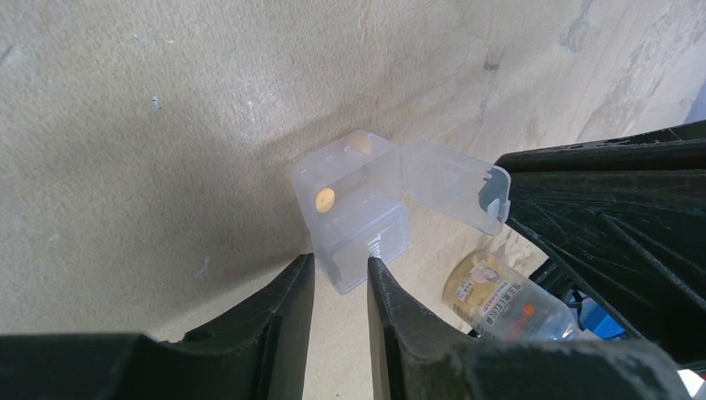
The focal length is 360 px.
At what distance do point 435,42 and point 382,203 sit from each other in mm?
69

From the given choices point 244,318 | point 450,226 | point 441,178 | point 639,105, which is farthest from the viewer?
point 639,105

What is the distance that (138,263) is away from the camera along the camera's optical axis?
114 mm

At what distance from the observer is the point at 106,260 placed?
4.26 inches

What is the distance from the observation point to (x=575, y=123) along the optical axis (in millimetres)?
267

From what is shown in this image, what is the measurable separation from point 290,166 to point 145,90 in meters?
0.05

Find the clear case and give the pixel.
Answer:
[353, 212]

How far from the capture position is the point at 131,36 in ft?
0.29

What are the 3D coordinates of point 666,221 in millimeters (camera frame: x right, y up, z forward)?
(84, -6, 95)

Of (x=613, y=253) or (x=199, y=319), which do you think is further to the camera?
(x=199, y=319)

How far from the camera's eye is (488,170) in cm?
12.2

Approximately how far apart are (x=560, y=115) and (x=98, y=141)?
26.2cm

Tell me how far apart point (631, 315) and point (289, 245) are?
0.12 meters

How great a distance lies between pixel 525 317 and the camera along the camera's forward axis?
8.62 inches

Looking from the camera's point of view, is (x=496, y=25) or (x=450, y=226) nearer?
(x=496, y=25)

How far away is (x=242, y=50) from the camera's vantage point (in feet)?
0.34

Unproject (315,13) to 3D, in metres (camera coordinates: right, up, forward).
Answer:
(-0.012, 0.057, 0.112)

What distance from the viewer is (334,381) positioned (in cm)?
22.6
